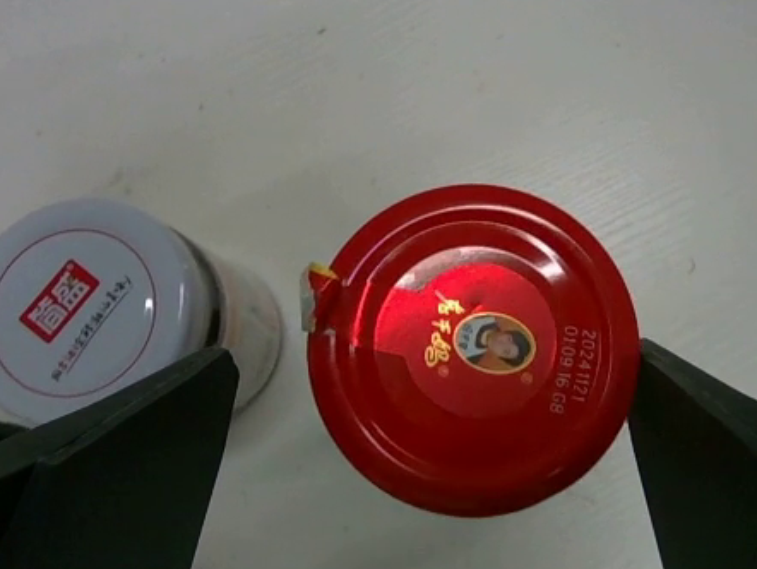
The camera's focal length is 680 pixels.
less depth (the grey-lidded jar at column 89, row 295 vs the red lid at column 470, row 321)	The red lid
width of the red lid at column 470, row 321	6.6 cm
